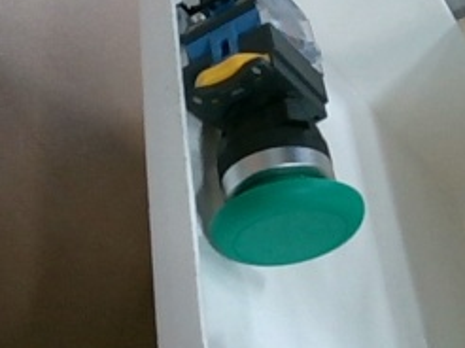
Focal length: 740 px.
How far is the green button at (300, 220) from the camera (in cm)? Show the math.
Real span ~ 3.7 cm
Opposite edges: (212, 220), (361, 220)
Apparent span = 361 - 212 = 149 px
Depth = focal length * real span / apparent span = 740 * 3.7 / 149 = 18.4 cm
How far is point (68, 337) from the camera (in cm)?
24.9
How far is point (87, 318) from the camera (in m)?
0.261
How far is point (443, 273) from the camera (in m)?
0.311
